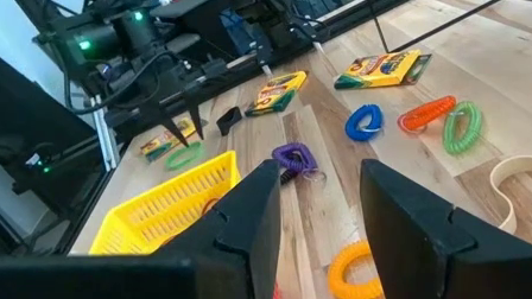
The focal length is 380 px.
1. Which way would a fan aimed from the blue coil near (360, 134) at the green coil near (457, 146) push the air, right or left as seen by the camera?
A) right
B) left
A
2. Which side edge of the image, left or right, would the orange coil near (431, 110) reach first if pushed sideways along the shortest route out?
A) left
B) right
B
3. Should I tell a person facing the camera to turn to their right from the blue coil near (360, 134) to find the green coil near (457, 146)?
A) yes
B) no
B
